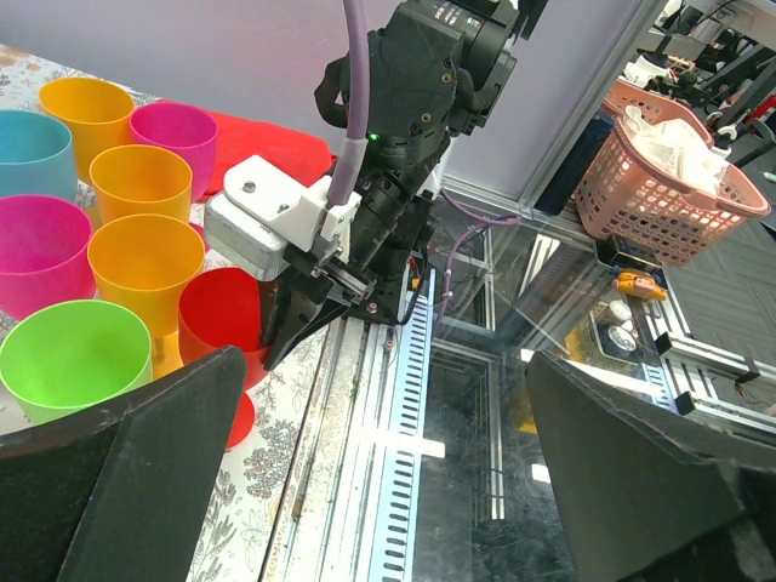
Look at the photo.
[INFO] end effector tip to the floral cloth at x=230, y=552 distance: 339 millimetres
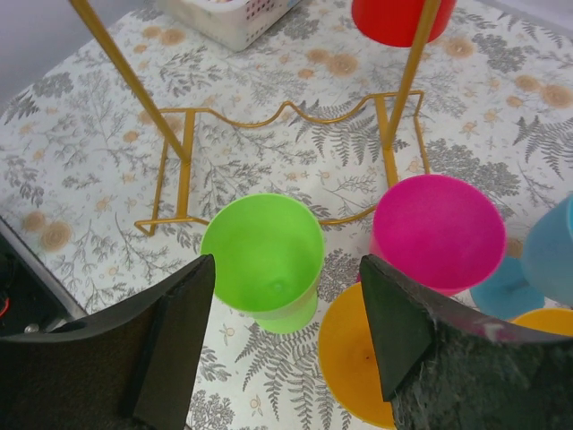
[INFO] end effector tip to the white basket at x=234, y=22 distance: 422 millimetres
